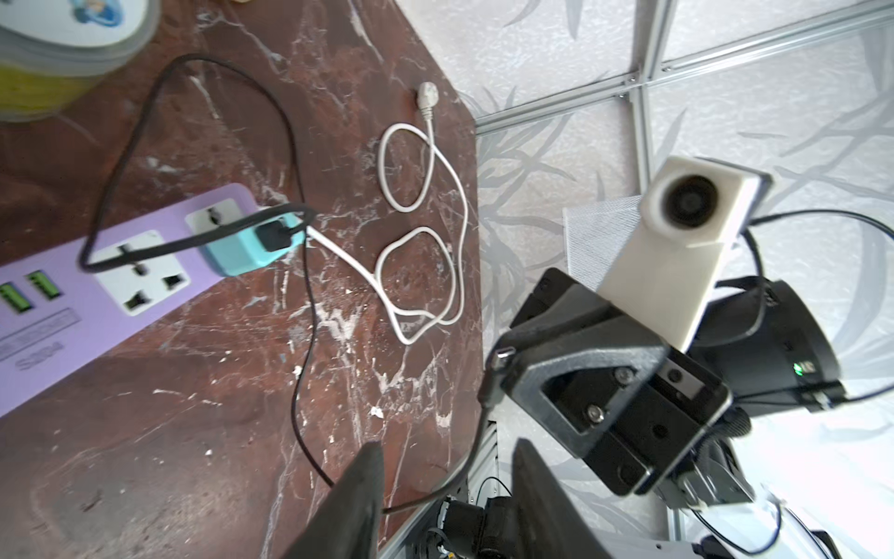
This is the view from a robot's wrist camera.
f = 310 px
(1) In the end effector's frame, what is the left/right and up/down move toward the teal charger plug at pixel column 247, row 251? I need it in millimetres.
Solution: left 111mm, then up 21mm
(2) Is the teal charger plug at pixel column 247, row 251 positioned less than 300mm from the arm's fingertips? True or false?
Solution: true
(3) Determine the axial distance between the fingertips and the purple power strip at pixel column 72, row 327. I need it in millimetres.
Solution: 58mm
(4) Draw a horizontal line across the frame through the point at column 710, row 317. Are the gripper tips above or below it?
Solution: below
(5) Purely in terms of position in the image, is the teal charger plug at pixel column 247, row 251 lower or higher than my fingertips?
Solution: higher
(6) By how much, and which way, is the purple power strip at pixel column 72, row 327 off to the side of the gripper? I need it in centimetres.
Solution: left 17.3cm
